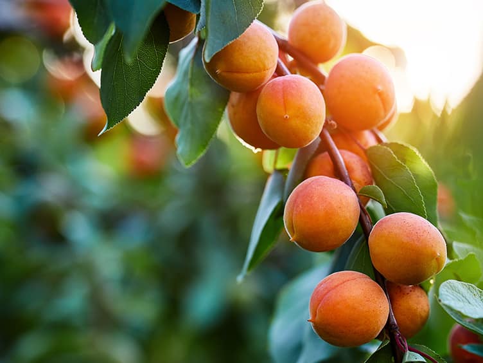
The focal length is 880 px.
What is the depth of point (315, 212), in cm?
49.2
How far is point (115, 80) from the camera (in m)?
0.517
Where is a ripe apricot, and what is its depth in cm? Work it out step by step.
Location: (348, 309)
Edges: (309, 307), (388, 309)
Apparent size = √((388 - 309)² + (309 - 307)²) = 79 px
Actual size ≈ 4.4 cm
Depth = focal length · actual size / apparent size = 880 · 4.4 / 79 = 49.0 cm
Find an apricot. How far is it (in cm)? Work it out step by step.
Location: (406, 248)
Edges: (370, 232), (444, 265)
Apparent size = √((444 - 370)² + (265 - 232)²) = 81 px
Actual size ≈ 4.4 cm
Depth = focal length · actual size / apparent size = 880 · 4.4 / 81 = 47.8 cm
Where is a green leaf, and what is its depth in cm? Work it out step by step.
Location: (194, 104)
Edges: (194, 40), (194, 162)
Apparent size = 162 - 40 = 122 px
Actual size ≈ 8.1 cm
Depth = focal length · actual size / apparent size = 880 · 8.1 / 122 = 58.4 cm
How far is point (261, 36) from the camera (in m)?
0.520
